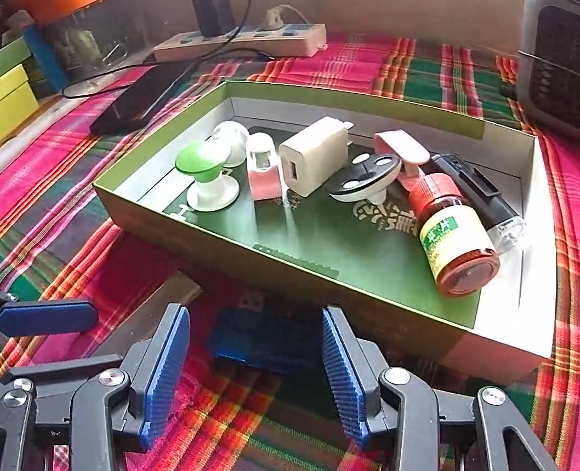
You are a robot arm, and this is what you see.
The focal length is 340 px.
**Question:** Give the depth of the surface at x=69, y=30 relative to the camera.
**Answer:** approximately 413 millimetres

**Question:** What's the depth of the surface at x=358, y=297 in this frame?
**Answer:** approximately 118 millimetres

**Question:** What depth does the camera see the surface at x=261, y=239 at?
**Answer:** approximately 181 millimetres

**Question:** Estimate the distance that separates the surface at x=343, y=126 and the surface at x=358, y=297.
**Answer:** approximately 112 millimetres

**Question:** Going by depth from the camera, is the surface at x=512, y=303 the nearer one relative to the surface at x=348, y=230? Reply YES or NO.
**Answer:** YES

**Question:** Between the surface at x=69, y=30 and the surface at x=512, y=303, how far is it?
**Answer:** approximately 683 millimetres

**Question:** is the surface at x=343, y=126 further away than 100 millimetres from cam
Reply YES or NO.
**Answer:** YES

